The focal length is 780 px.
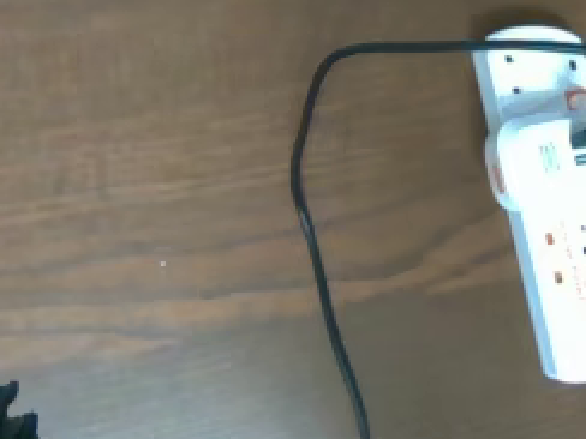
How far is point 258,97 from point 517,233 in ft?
0.567

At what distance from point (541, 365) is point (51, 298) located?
279 millimetres

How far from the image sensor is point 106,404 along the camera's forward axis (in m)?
0.438

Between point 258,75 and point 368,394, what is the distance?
19.5 cm

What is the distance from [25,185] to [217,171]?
0.104m

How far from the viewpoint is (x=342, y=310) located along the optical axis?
45.0cm

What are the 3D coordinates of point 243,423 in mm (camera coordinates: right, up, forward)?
(-25, -111, 442)

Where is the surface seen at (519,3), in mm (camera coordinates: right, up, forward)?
(145, 138, 475)

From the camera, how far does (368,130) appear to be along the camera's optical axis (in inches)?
18.15

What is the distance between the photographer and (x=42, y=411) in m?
0.436

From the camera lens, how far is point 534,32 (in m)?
0.447

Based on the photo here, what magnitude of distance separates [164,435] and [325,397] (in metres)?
0.089

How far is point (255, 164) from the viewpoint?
455 millimetres

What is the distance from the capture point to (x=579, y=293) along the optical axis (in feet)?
1.426

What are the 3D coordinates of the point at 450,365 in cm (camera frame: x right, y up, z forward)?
(9.2, -8.4, 45.1)

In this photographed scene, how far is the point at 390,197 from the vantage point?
0.458m

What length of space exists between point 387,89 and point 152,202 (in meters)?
0.152

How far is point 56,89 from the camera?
1.480 feet
